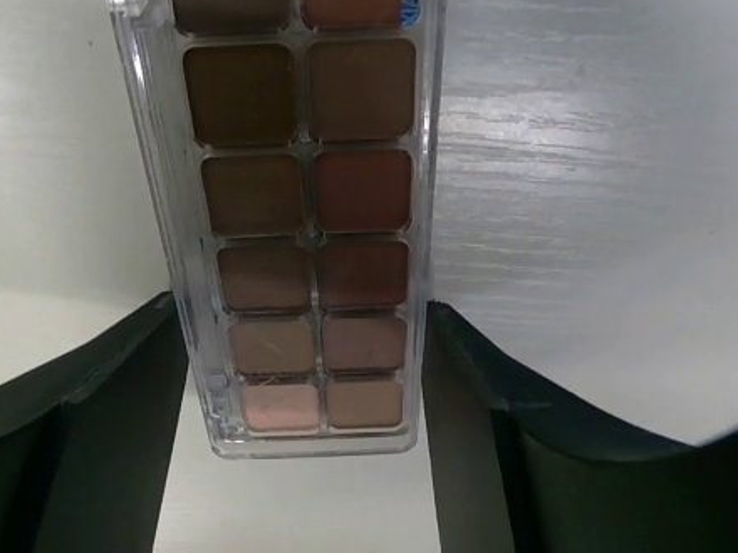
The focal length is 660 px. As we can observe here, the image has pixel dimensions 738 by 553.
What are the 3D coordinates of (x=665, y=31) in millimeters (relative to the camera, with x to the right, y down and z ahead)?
(53, -44, 117)

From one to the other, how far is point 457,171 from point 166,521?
0.143 meters

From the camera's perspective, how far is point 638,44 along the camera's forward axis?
4.65 inches

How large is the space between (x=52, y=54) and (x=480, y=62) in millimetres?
75

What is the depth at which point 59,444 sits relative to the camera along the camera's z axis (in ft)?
0.260

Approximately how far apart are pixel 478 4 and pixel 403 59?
0.020 meters

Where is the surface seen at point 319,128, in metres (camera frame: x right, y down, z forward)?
(-0.008, -0.025, 0.108)

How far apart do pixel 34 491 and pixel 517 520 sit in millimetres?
54

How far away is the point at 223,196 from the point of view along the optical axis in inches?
4.52

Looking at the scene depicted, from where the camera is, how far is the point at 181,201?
0.378ft

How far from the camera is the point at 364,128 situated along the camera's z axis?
0.109m

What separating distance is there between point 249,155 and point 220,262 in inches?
0.94

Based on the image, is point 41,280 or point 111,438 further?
point 41,280

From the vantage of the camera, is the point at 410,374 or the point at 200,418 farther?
the point at 200,418

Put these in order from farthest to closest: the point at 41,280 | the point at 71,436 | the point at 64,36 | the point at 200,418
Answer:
the point at 200,418
the point at 41,280
the point at 64,36
the point at 71,436

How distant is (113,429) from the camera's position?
0.099 m

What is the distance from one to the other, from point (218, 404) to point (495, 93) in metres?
0.088

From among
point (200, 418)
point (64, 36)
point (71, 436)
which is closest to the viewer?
point (71, 436)

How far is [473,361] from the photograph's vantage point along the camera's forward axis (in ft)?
0.347

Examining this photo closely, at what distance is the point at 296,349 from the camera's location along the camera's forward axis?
13.8 cm

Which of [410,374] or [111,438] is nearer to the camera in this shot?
[111,438]

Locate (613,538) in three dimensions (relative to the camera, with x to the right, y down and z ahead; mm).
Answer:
(20, 21, 56)

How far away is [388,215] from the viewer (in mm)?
120
